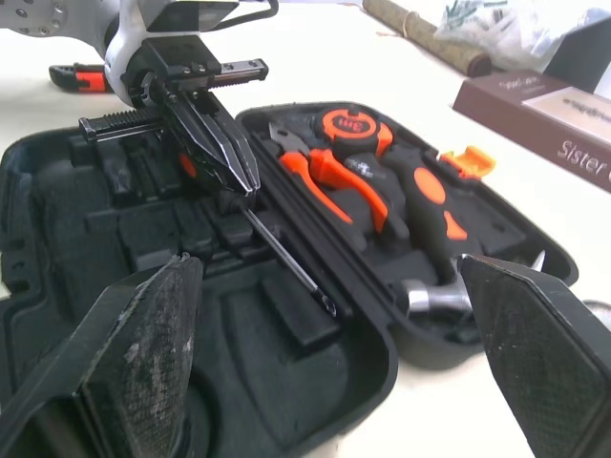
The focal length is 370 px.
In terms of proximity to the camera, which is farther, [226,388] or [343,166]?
[343,166]

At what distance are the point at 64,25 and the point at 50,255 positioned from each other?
0.170 metres

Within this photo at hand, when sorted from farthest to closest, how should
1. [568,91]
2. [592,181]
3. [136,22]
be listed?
[568,91], [592,181], [136,22]

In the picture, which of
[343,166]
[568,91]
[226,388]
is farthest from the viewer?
[568,91]

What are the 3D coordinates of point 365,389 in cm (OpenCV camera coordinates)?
(2.6, 7.0, 16.2)

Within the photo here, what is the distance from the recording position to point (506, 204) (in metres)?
0.274

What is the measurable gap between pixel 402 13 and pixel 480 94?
0.335 meters

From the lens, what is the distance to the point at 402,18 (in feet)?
2.256

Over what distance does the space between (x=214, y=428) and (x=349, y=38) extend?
653 millimetres

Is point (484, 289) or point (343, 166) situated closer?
point (484, 289)

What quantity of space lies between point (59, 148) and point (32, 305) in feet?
0.401

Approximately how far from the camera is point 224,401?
151mm

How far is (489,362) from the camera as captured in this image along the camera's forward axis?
3.39 inches

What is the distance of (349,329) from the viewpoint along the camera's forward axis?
0.184 meters

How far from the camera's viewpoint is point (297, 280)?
0.655ft

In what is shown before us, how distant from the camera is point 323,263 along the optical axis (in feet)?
0.661

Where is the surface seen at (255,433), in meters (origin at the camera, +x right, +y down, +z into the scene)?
(-0.020, 0.079, 0.144)

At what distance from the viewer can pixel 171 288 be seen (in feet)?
0.260

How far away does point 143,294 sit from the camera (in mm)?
69

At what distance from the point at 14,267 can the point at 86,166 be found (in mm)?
92

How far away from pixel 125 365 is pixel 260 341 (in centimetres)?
11.8

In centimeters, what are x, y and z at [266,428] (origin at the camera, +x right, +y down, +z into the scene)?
(-1.6, 7.8, 14.6)

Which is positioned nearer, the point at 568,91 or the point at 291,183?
the point at 291,183
